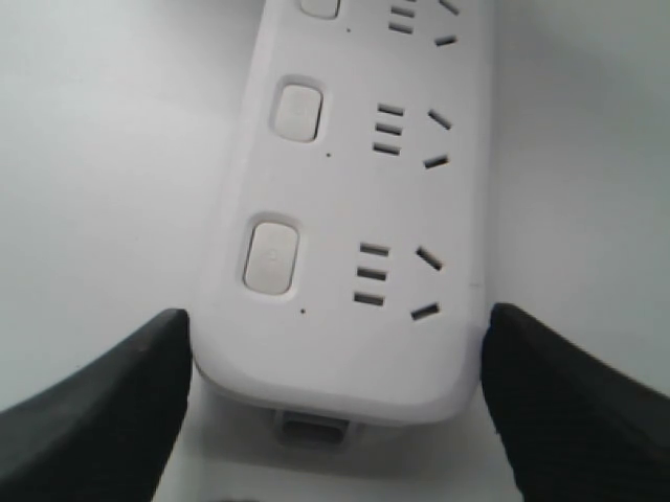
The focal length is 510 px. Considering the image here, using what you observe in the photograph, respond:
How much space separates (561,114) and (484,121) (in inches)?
2.46

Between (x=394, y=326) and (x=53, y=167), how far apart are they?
0.112 meters

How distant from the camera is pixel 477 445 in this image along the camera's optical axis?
147 mm

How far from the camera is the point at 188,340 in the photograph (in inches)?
4.54

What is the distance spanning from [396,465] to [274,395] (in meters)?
0.049

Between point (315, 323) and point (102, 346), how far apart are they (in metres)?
0.063

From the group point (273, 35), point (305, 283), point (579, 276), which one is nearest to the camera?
point (305, 283)

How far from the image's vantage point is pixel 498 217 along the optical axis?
0.571 feet

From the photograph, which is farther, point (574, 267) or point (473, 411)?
point (574, 267)

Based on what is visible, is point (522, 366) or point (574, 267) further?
point (574, 267)

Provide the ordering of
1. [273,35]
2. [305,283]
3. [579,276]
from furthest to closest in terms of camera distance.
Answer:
[579,276]
[273,35]
[305,283]

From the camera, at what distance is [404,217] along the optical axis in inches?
5.23

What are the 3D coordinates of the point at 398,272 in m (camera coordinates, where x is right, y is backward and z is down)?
(0.016, -0.127, 0.011)

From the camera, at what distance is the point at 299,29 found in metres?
0.148

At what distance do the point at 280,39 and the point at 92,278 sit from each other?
0.281 feet

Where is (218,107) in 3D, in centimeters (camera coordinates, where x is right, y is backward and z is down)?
(-3.8, -17.2, -4.0)

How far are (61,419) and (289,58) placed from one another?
10.7 centimetres

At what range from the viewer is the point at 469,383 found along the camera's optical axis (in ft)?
0.399

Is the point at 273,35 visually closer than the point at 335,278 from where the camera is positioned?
No

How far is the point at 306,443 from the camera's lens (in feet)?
0.451

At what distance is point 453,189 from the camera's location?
138 millimetres

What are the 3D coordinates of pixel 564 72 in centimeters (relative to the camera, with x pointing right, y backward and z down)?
(8.9, -20.0, -6.0)

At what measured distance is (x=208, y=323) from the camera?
0.381 ft
